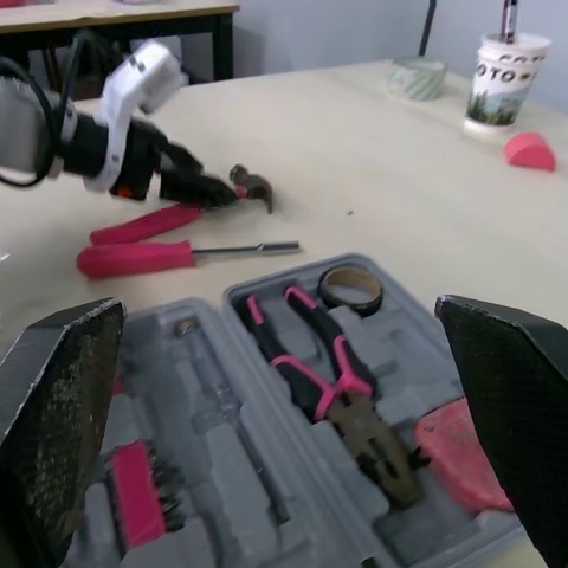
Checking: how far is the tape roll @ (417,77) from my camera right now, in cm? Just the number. 65.9
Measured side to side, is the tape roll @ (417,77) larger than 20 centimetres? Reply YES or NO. NO
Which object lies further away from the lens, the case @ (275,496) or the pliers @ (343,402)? pliers
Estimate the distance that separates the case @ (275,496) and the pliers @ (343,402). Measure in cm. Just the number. 6.5
